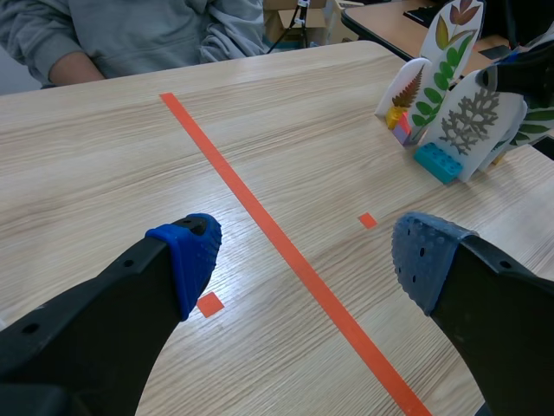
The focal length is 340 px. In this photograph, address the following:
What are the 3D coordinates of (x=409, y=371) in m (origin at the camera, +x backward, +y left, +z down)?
(-0.314, -0.121, 0.145)

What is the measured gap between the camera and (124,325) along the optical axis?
3.19 inches

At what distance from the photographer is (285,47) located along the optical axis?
232.7cm

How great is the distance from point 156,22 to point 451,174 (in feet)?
2.005

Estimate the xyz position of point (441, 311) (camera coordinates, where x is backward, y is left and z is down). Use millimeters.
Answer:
(-103, -49, 29)

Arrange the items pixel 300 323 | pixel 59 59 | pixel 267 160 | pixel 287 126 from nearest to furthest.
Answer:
pixel 300 323 < pixel 267 160 < pixel 287 126 < pixel 59 59

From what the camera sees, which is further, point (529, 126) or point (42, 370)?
point (529, 126)

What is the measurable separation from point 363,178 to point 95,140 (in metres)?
0.354

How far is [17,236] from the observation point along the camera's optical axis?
324 mm

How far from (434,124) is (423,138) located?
65 mm

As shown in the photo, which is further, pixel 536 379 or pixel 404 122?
pixel 404 122

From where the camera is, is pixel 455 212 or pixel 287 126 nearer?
pixel 455 212

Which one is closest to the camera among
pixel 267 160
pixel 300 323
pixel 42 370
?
pixel 42 370

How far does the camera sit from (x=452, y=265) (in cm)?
9.8

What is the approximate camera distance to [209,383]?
0.276m

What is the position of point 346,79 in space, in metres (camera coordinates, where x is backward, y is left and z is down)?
(-0.651, -0.128, -0.262)

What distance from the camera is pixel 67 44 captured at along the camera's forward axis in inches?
24.81

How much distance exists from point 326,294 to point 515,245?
0.285 metres

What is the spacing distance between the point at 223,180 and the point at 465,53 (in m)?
0.360

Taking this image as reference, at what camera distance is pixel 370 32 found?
83.6 centimetres

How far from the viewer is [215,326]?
12.04 inches

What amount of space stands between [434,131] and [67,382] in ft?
1.799

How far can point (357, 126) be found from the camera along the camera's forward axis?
1.815 ft
